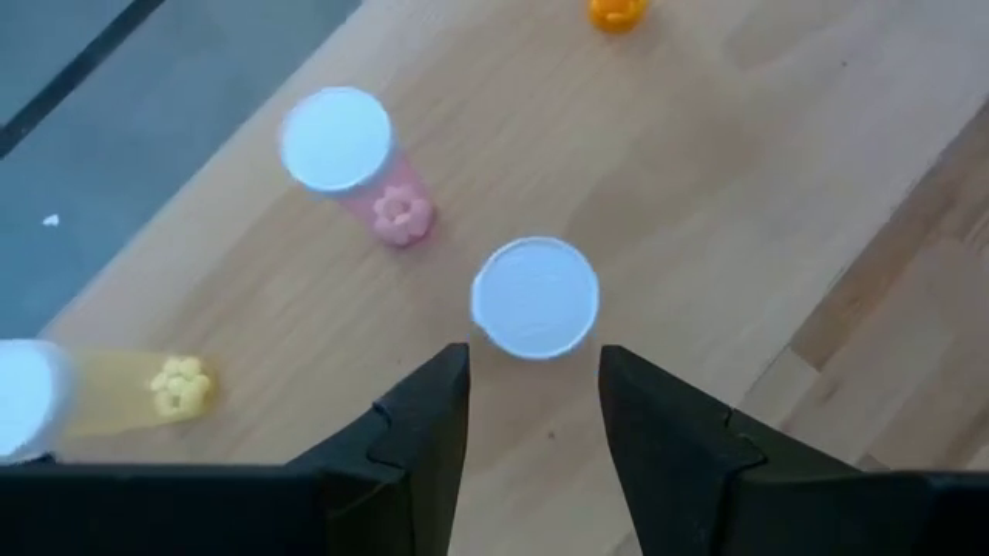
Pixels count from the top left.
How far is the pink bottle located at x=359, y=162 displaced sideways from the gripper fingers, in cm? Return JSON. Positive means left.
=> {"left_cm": 4.2}
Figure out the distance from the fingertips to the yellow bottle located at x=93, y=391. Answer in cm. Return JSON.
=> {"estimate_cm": 11.1}
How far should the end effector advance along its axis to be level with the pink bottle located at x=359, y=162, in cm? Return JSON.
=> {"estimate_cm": 2.0}
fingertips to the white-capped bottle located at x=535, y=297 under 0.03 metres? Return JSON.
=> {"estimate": true}
